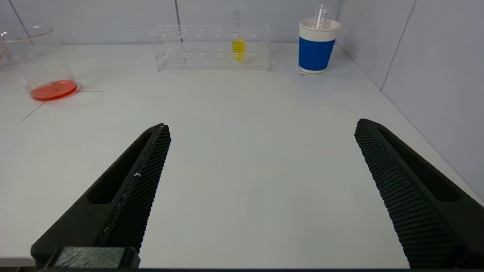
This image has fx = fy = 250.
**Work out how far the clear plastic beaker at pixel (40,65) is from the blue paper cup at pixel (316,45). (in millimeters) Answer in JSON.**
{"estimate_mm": 468}

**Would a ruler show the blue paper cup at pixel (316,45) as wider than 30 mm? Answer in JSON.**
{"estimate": true}

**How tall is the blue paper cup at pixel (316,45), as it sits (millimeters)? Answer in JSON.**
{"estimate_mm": 90}

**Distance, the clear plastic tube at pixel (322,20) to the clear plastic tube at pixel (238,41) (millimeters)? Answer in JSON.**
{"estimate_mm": 170}

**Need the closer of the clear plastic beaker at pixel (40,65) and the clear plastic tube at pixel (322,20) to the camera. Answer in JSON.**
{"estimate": "clear plastic beaker"}

